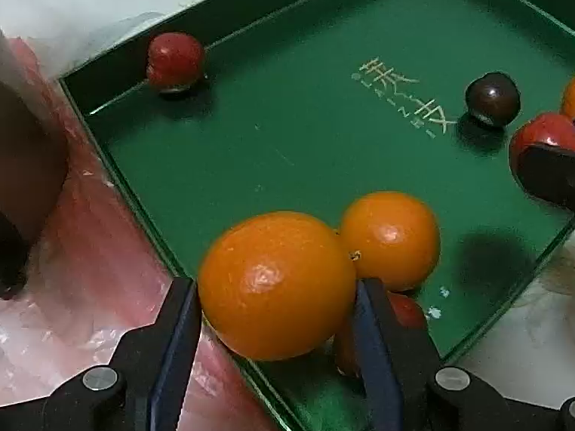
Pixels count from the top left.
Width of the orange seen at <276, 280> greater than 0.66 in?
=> yes
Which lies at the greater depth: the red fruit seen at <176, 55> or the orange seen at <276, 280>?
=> The red fruit is the farther one.
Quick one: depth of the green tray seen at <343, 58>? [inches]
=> About 10.1 in.
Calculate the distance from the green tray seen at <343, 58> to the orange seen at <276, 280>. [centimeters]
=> I get 17.9 cm.
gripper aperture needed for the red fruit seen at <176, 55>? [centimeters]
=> Maybe 3.0 cm.
